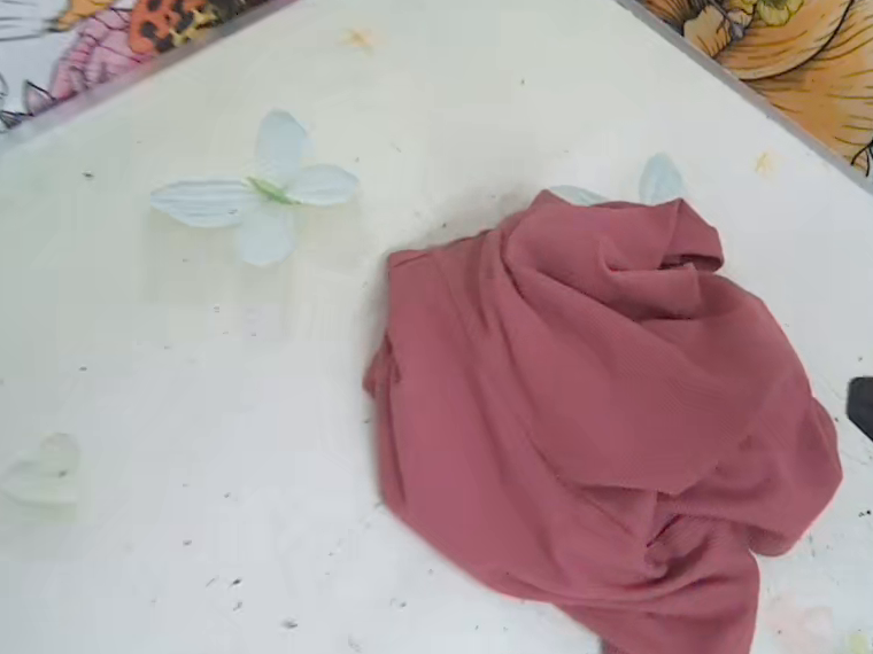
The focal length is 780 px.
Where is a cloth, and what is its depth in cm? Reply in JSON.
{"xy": [601, 425], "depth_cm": 37.1}
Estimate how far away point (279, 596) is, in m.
0.357
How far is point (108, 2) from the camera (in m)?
0.475
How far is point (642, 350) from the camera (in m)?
0.386
